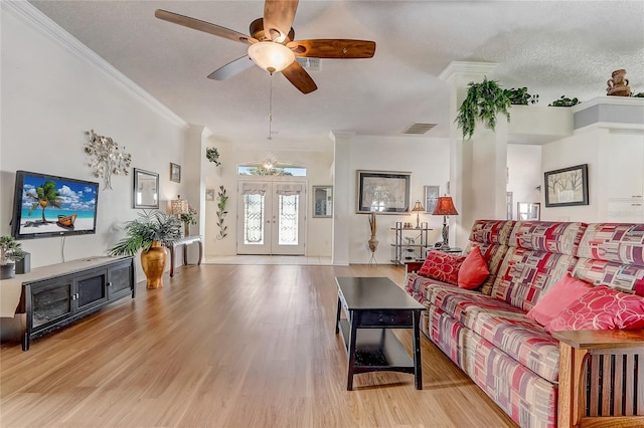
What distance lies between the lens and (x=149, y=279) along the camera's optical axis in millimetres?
4465

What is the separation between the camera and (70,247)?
3367mm

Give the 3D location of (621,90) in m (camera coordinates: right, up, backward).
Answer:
(3.57, 1.47, -3.71)

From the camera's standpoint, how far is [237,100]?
495 cm

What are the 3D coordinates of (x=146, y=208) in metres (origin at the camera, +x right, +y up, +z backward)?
(-2.81, 0.09, -4.99)

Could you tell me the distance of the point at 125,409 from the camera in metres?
1.73

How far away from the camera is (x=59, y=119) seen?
3.18 metres

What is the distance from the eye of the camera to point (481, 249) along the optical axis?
299cm

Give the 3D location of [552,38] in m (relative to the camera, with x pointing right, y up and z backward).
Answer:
(2.31, 1.76, -3.12)

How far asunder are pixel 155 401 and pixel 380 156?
635 cm

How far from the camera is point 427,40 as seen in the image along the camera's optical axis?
3180mm

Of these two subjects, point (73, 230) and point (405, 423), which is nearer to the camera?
point (405, 423)

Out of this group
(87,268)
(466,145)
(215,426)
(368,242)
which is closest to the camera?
(215,426)

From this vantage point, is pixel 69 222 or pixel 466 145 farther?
pixel 466 145

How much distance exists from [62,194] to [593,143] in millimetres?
6012

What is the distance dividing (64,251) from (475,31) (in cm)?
472

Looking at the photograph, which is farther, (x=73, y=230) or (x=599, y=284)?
(x=73, y=230)

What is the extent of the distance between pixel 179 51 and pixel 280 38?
1.85 meters

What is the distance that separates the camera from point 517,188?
7.46m

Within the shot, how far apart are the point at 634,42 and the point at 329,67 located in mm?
3147

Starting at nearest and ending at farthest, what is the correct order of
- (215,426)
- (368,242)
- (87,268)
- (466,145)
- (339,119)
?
(215,426) → (87,268) → (466,145) → (339,119) → (368,242)

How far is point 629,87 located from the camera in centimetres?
379

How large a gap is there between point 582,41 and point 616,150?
1553 millimetres
